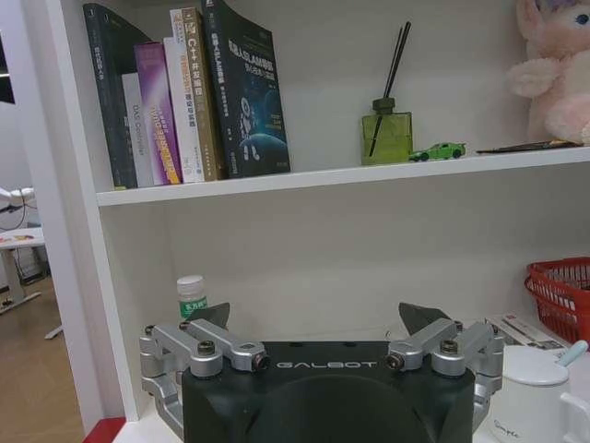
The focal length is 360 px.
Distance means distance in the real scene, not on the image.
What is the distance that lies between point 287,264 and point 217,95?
0.361 m

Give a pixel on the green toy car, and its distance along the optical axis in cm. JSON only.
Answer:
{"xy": [438, 150], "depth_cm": 50.8}

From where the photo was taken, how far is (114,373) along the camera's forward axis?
2.326ft

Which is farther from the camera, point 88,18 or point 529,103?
point 529,103

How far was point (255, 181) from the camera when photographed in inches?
18.83

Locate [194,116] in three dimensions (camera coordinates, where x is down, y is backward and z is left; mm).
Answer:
(-156, -512, 145)

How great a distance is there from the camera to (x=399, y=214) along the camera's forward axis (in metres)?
0.723

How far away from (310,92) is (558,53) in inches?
16.38

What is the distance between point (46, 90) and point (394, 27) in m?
0.667

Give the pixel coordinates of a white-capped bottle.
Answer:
(192,295)

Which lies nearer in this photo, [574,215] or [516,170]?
[516,170]

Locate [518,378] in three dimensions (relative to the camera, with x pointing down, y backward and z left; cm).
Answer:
(17.1, -40.9, -25.1)

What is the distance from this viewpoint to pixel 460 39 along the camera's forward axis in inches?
26.29

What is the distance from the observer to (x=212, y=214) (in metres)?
0.726

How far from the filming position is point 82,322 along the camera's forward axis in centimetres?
77.0

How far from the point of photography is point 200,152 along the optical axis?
518 millimetres

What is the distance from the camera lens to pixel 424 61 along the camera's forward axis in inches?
26.58

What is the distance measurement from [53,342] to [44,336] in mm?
193

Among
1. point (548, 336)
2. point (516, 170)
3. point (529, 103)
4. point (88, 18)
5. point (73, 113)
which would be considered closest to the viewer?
point (73, 113)
